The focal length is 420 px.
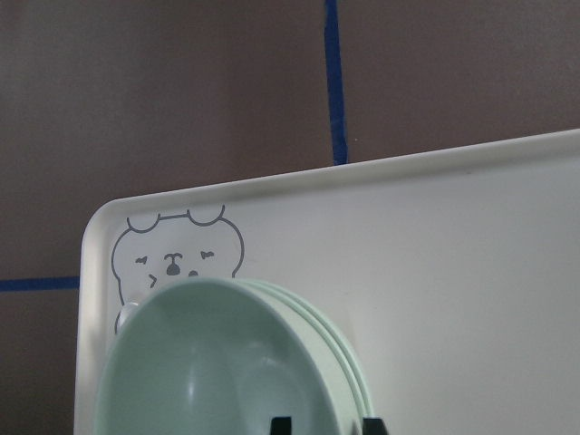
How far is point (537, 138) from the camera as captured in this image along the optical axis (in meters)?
0.219

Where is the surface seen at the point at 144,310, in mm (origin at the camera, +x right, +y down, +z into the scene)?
(-71, 46, 203)

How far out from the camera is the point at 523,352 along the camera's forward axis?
209 millimetres

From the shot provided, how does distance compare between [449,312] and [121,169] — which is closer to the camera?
[449,312]

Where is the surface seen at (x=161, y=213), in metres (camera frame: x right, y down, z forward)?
(-0.094, -0.002, 0.306)

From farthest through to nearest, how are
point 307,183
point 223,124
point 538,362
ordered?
point 223,124 > point 307,183 > point 538,362

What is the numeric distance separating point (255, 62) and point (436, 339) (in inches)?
8.49

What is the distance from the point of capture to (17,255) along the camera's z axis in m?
0.360

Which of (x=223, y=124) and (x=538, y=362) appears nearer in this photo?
(x=538, y=362)

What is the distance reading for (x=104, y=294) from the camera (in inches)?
12.35

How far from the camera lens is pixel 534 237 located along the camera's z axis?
0.704 ft

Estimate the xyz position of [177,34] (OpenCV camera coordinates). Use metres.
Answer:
(-0.089, -0.142, 0.329)

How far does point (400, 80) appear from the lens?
25.6 cm

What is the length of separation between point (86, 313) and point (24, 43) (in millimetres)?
275

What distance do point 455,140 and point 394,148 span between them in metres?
0.034

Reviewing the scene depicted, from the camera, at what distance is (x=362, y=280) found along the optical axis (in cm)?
24.4

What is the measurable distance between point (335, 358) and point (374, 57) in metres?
0.183

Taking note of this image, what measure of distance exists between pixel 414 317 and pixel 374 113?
12.4 cm

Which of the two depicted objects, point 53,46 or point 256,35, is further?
point 53,46

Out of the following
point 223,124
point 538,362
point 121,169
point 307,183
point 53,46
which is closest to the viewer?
point 538,362

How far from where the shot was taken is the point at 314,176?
0.261 metres

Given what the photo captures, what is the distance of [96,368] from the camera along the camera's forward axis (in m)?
0.304

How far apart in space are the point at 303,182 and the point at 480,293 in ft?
0.391
